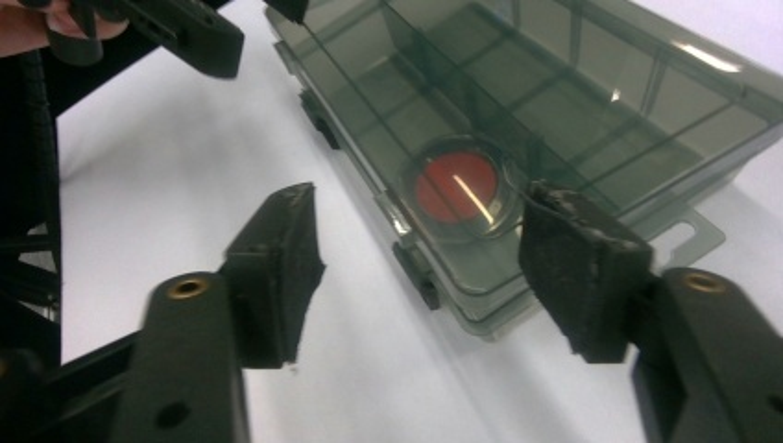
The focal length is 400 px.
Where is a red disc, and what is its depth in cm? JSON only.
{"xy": [458, 179], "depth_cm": 20.6}
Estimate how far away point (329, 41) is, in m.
0.245
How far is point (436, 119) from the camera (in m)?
0.232
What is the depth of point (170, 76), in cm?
35.7
